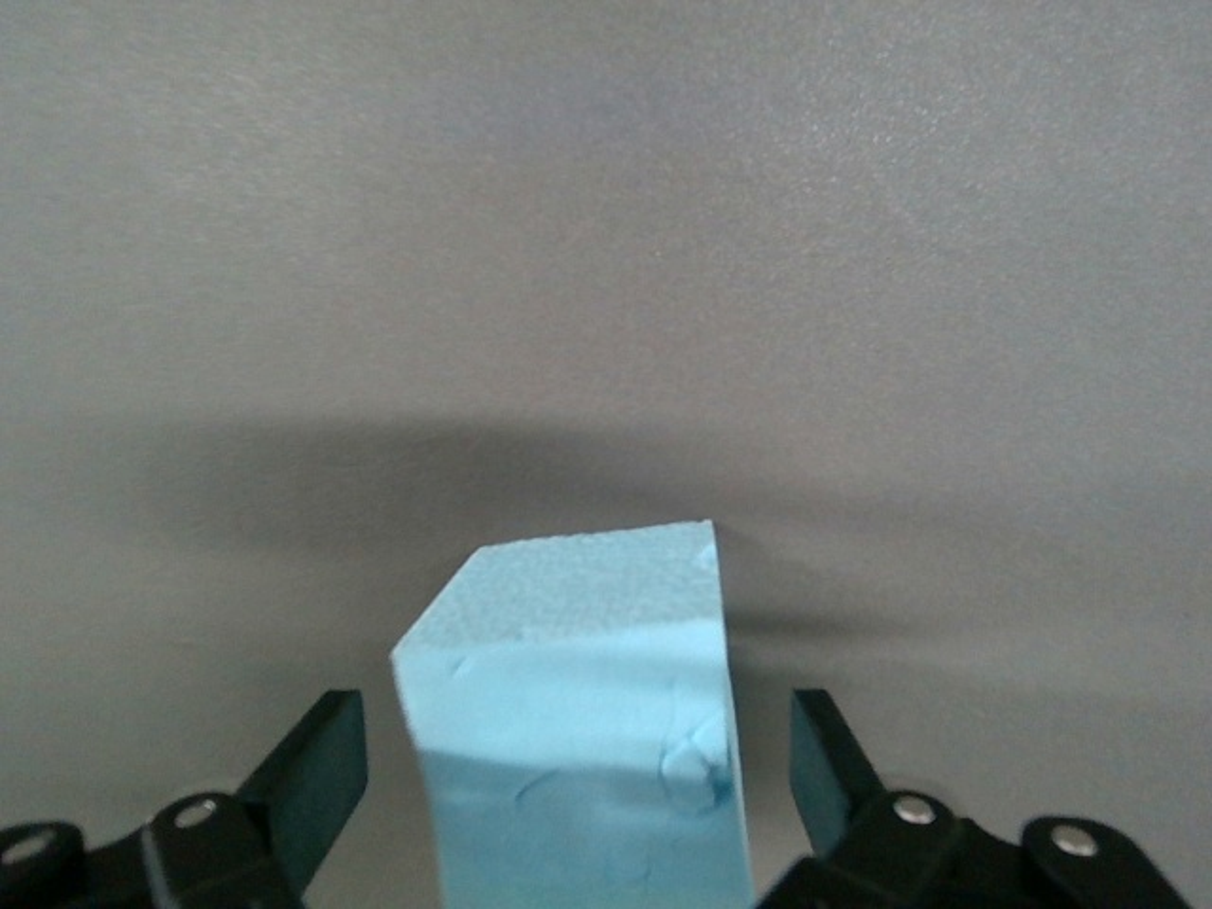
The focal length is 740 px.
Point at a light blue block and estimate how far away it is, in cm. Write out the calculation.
Location: (561, 677)
Edge pixels: (417, 748), (734, 713)
Apparent span = sqrt((734 - 417)^2 + (748 - 713)^2) = 319 px
Actual span ≈ 5.5 cm
Distance from the camera = focal length * actual span / apparent span = 740 * 5.5 / 319 = 12.8 cm
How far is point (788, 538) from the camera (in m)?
0.18
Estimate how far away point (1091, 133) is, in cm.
15.5
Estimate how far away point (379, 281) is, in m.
0.17
